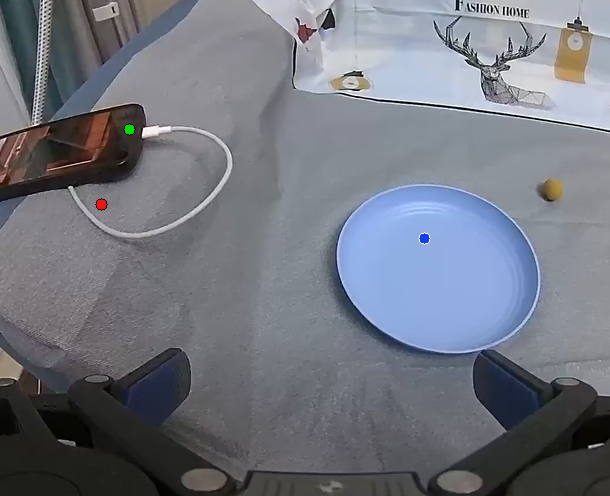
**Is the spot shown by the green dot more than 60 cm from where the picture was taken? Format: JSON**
{"result": false}

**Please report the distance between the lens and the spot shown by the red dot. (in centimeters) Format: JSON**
{"result_cm": 27.6}

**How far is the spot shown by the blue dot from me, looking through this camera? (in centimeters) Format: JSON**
{"result_cm": 42.7}

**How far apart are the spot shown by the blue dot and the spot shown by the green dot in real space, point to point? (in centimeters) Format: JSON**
{"result_cm": 29.3}

